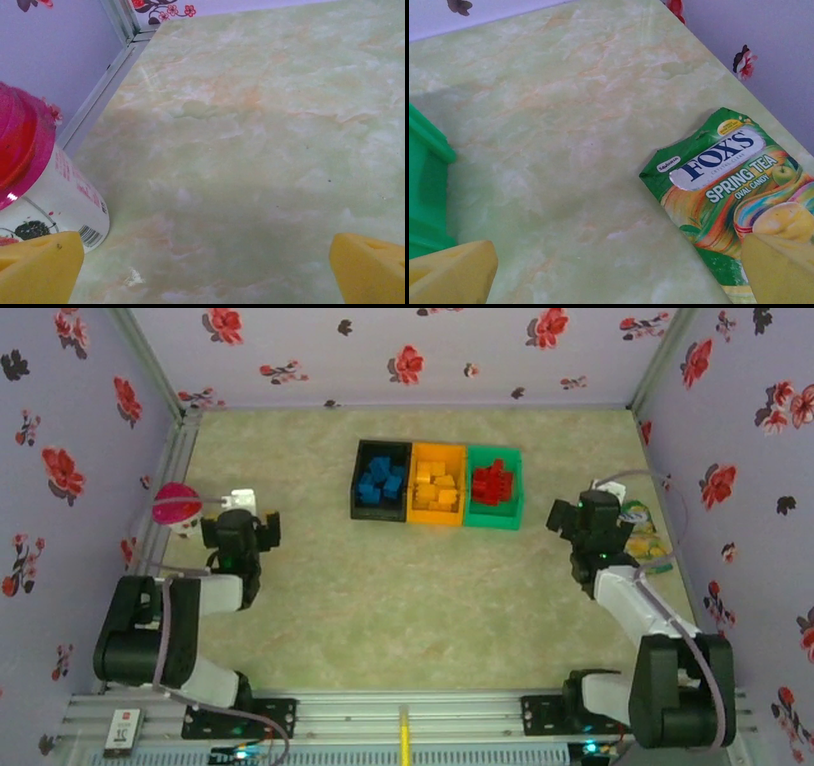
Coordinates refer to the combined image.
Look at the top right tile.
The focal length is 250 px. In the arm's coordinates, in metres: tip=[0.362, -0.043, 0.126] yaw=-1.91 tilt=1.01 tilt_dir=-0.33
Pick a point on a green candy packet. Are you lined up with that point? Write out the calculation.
Green candy packet: pixel (731, 190)
Spot straight below the gripper: (623, 280)
Gap right in the image ≈ 0.090 m
Gap up in the image ≈ 0.059 m
Image right, in the arm's axes = (cos(yaw), sin(yaw)) = (cos(-1.91), sin(-1.91)) = (-0.333, -0.943)
Image up, in the arm's axes = (-sin(yaw), cos(yaw)) = (0.943, -0.333)
Move = gap right × image right + gap up × image up = 0.090 × (-0.333, -0.943) + 0.059 × (0.943, -0.333) = (0.026, -0.105) m
New position = tip + move = (0.362, -0.043) + (0.026, -0.105) = (0.388, -0.148) m
Distance to move = √(0.026² + (-0.105)²) = 0.108 m
Lined up (within 0.02 m)? 0.108 ≥ 0.02, so no
